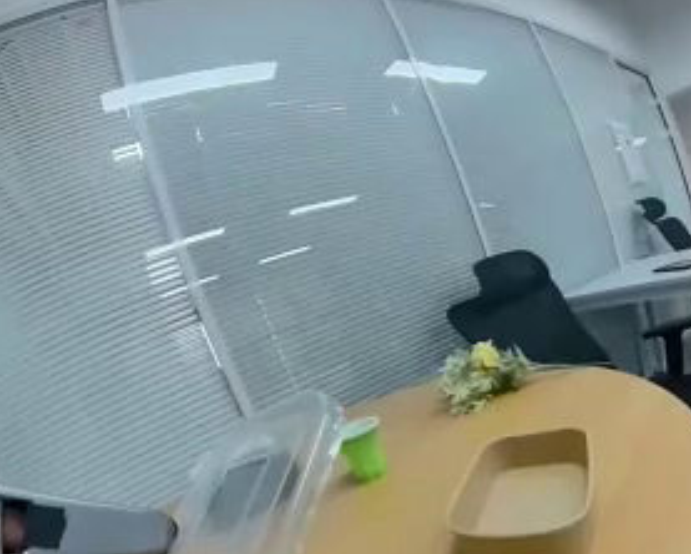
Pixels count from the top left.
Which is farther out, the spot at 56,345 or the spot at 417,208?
the spot at 417,208

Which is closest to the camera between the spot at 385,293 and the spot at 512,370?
the spot at 512,370

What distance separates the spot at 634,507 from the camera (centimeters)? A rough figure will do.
21 centimeters

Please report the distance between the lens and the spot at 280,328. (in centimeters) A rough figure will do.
115 centimeters

